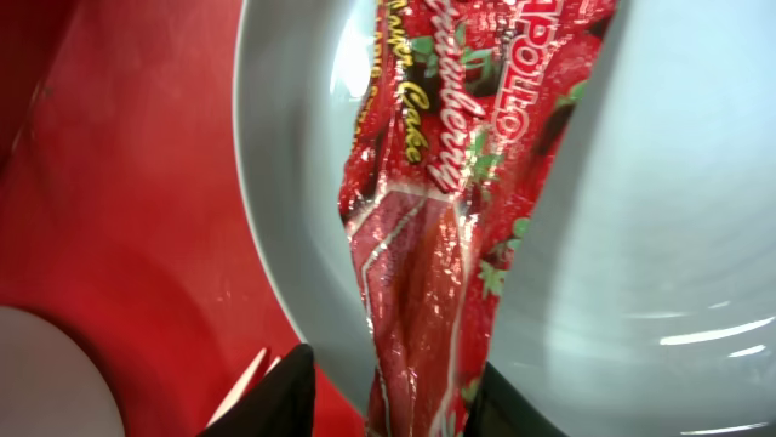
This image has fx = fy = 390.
(1) Give the straight-line distance between the plate @ (632,350) and the tool tip. Tell me briefly.
Solution: 2.4 inches, roughly.
